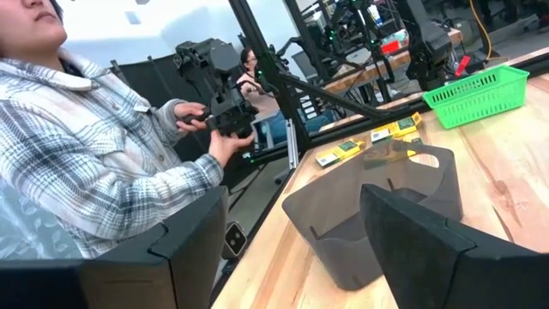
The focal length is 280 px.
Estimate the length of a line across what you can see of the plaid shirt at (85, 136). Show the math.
Actual span ≈ 37.9 cm
Edges: (9, 184), (145, 100)
Span in the image = sqrt((145 - 9)^2 + (184 - 100)^2) = 160 px
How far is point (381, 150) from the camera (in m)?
0.412
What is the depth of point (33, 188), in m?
0.468
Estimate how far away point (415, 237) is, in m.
0.077
